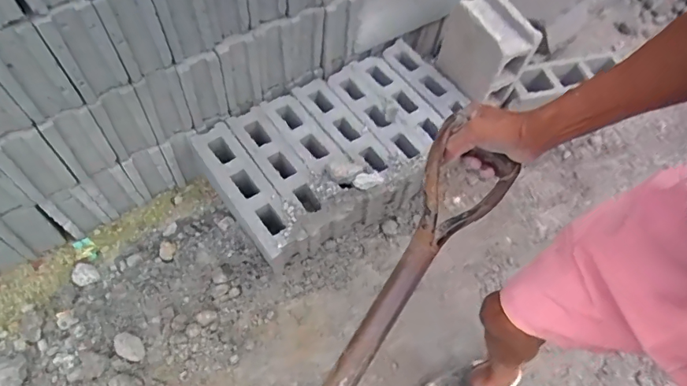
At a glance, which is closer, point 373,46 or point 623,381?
point 623,381

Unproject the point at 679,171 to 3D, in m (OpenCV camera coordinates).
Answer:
(0.377, -0.024, 0.512)

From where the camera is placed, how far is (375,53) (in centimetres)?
138.4

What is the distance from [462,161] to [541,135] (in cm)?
9.6

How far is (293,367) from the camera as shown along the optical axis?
3.513 feet

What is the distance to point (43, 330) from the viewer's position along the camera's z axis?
1.07m

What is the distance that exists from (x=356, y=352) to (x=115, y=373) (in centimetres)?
74.4

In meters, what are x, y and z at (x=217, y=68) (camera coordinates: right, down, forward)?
(-0.300, -0.297, 1.085)

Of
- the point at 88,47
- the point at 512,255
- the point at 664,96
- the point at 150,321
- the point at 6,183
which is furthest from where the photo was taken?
the point at 512,255

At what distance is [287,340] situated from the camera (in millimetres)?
1105

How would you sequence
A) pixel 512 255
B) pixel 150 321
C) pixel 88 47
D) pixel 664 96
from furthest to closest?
pixel 512 255
pixel 150 321
pixel 88 47
pixel 664 96

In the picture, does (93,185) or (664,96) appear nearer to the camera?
(664,96)

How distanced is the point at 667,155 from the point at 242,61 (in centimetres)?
135.2

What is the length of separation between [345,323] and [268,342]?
0.629 feet

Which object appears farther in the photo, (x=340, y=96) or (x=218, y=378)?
(x=340, y=96)

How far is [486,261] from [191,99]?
0.88 meters

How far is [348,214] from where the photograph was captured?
109.6cm

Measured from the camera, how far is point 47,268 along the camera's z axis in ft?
3.88

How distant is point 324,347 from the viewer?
1094 millimetres

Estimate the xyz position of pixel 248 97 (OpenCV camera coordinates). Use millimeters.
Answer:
(-253, -255, 1215)

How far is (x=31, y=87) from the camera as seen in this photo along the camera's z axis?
83.3 cm

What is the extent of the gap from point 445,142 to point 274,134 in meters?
0.71

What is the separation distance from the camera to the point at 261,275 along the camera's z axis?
111.1 cm
